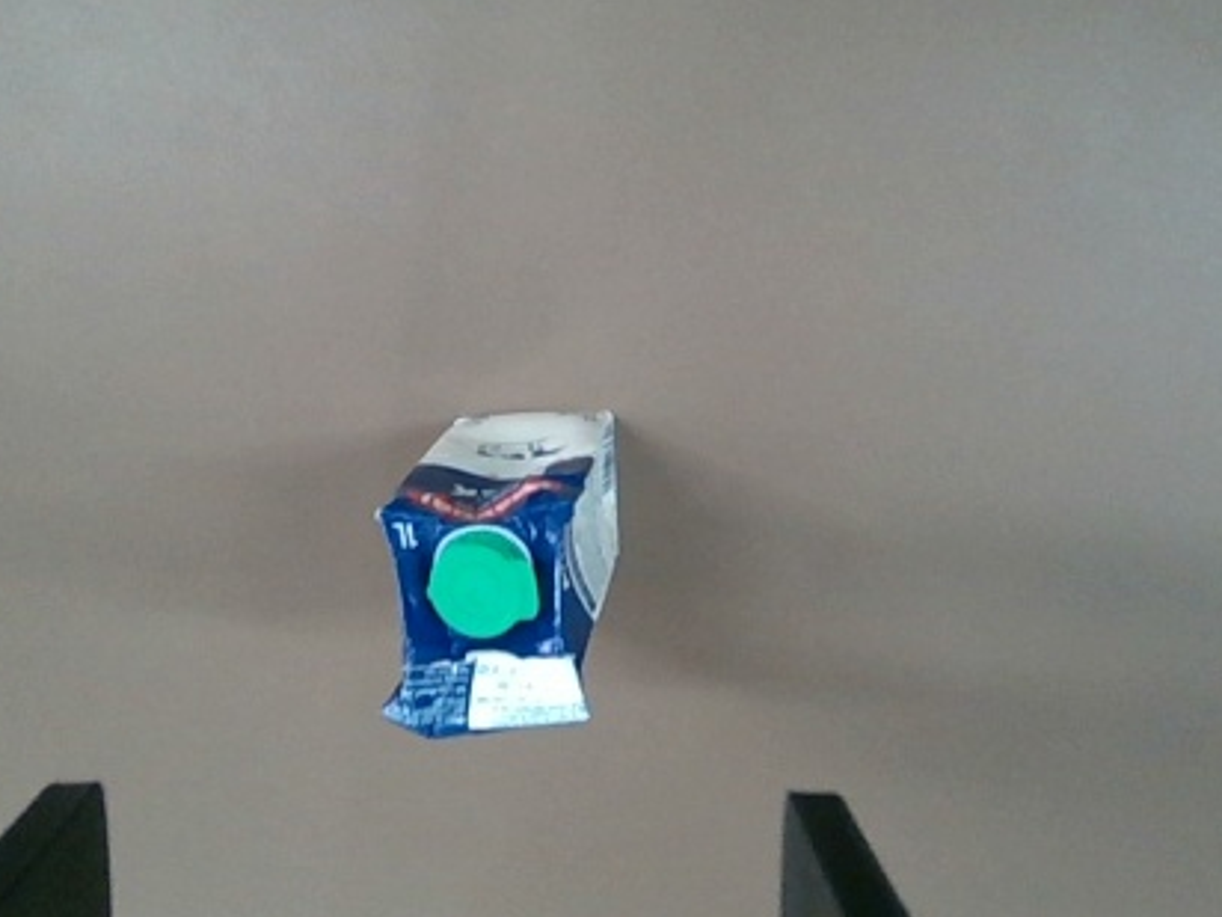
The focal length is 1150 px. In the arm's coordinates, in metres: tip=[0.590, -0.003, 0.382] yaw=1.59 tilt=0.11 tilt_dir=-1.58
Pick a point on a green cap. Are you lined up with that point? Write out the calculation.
Green cap: at (481, 589)
Where the gripper would land: (561, 520)
Offset right in the picture ≈ -0.023 m
Offset up in the picture ≈ -0.019 m
Picture right, in the arm's axes = (cos(yaw), sin(yaw)) = (cos(1.59), sin(1.59)) = (-0.019, 1.000)
Picture up, in the arm's axes = (-sin(yaw), cos(yaw)) = (-1.000, -0.019)
Move = offset right × picture right + offset up × picture up = -0.023 × (-0.019, 1.000) + (-0.019) × (-1.000, -0.019) = (0.019, -0.023) m
Target = tip + move = (0.590, -0.003) + (0.019, -0.023) = (0.609, -0.026) m
Length of the move = √(0.019² + (-0.023)²) = 0.030 m
Lined up (within 0.02 m)? 0.030 ≥ 0.02, so no
